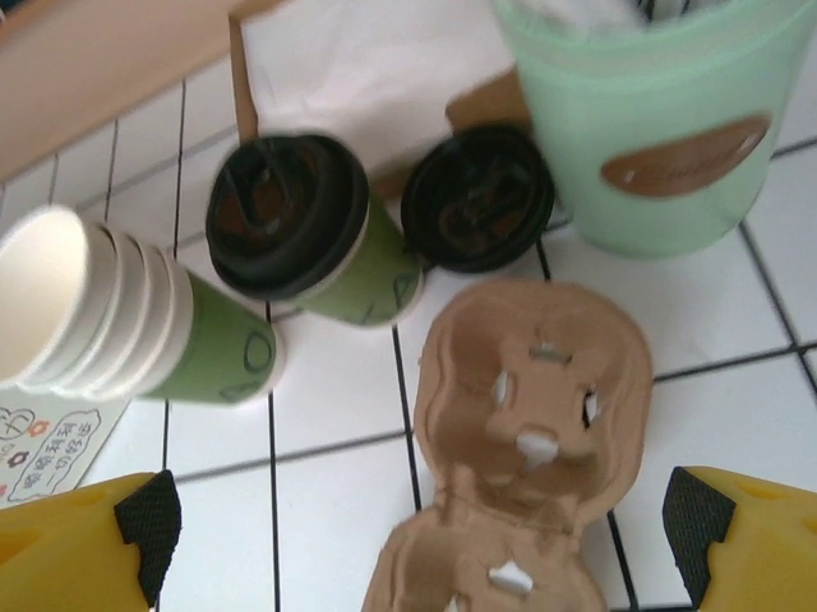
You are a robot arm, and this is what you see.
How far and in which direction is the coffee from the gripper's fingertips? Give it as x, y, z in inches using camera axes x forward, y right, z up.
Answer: (5.0, -2.0, 2.8)
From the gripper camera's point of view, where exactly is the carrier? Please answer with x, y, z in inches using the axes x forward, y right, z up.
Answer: (10.3, 2.5, -2.0)
